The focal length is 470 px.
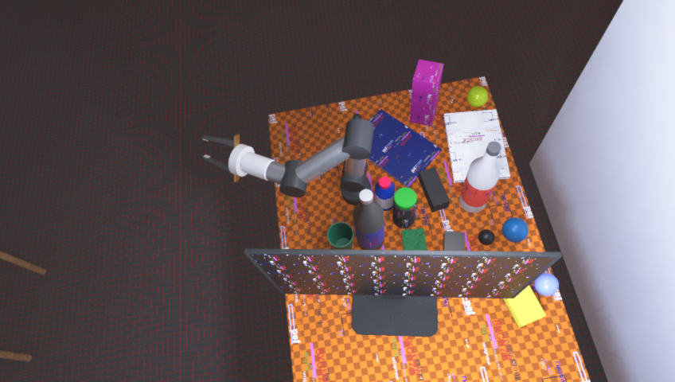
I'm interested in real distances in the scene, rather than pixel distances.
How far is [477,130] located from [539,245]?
0.378 meters

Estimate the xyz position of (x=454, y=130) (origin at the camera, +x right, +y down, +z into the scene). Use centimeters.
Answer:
(35.1, -18.3, 142.3)

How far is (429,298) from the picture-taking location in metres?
1.227

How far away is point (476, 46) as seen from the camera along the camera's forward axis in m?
2.485

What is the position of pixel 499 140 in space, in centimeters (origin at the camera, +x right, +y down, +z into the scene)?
(47.7, -14.9, 139.4)

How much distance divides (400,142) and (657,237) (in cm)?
77.0

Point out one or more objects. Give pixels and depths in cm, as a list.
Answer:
- cup [341, 235]: 131.2 cm
- book [473, 140]: 140.3 cm
- box [425, 91]: 130.7 cm
- ball [515, 230]: 122.4 cm

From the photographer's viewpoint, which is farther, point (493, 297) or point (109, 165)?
point (109, 165)

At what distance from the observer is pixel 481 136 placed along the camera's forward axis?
140.6cm

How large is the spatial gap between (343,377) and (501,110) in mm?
1625

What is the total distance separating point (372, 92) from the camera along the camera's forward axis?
2.427m

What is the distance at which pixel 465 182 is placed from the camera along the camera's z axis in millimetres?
1234

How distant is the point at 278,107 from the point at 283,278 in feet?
5.074

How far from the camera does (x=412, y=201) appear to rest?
46.89 inches

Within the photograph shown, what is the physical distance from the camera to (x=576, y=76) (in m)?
2.347

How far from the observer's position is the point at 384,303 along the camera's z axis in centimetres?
123.2

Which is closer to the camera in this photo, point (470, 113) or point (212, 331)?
point (470, 113)

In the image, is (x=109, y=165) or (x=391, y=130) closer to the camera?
(x=391, y=130)
